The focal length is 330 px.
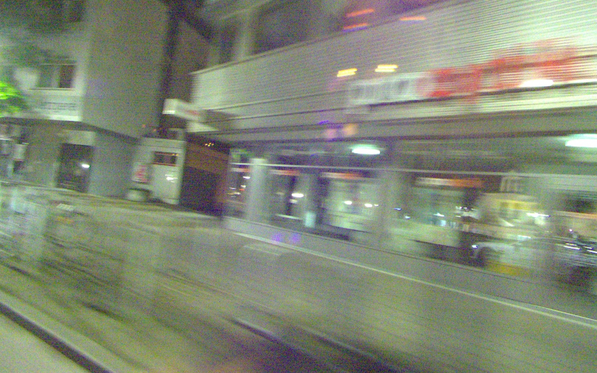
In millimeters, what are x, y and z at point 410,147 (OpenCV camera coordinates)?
(2881, -964, 8557)

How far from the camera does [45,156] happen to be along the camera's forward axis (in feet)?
56.8

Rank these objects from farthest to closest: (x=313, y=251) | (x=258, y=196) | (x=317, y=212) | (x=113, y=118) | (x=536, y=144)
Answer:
(x=113, y=118)
(x=317, y=212)
(x=258, y=196)
(x=313, y=251)
(x=536, y=144)

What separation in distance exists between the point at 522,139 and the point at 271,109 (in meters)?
5.39

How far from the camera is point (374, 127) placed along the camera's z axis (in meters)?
7.00

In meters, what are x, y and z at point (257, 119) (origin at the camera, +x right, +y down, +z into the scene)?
(-1.06, -1.66, 8.66)

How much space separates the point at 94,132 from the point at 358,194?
14.1 meters

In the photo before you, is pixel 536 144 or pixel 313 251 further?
pixel 313 251

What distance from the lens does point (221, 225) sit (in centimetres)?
1247

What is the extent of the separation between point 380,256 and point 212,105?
650 centimetres

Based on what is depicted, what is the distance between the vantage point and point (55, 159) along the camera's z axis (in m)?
17.0

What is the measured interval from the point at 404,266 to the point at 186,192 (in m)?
13.8

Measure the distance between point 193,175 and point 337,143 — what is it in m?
11.5

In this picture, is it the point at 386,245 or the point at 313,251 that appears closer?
the point at 386,245

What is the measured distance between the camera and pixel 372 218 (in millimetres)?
7832

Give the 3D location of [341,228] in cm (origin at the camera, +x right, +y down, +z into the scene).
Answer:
(116, 109, 891)

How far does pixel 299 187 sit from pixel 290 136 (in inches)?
64.8

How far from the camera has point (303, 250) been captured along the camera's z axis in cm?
869

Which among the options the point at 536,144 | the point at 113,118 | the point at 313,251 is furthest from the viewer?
the point at 113,118

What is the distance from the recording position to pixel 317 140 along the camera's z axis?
9.20 metres

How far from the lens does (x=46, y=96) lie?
635 inches

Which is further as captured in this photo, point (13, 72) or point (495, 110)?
point (13, 72)

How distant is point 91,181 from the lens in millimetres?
16396
